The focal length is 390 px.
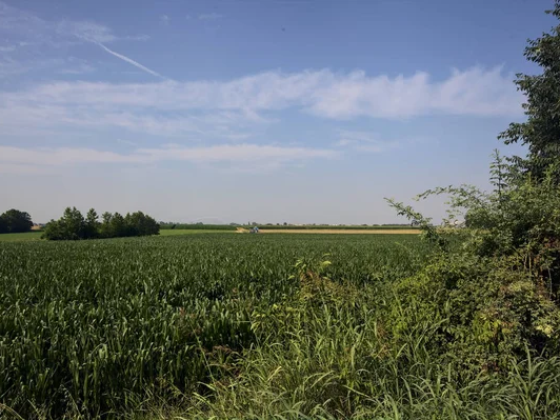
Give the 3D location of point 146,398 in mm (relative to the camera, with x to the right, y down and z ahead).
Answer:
(-1547, 2191, 4498)

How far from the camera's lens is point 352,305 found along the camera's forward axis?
5.75 meters

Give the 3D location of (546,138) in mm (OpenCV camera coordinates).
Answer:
(12950, -3473, 18511)

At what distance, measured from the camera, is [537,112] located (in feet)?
63.5

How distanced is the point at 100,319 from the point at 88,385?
1496 mm

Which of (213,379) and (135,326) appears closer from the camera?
(213,379)

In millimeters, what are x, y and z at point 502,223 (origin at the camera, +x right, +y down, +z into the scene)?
(2801, 172, 4806)

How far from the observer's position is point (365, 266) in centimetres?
1133

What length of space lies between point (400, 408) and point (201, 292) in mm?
5980

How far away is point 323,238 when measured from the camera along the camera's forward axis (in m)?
45.7

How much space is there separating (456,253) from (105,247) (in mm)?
21718

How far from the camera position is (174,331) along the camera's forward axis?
526 cm

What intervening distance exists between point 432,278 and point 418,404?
92.0 inches

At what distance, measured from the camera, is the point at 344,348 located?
3.90 metres

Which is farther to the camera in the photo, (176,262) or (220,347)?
(176,262)

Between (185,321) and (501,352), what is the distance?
13.3ft

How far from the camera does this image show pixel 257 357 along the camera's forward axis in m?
5.08

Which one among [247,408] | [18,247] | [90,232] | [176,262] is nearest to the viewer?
[247,408]

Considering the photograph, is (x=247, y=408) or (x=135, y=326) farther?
(x=135, y=326)

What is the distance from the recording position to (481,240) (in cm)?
481

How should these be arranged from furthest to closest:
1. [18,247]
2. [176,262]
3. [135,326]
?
[18,247], [176,262], [135,326]

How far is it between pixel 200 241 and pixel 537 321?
1206 inches

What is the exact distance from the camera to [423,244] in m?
6.89
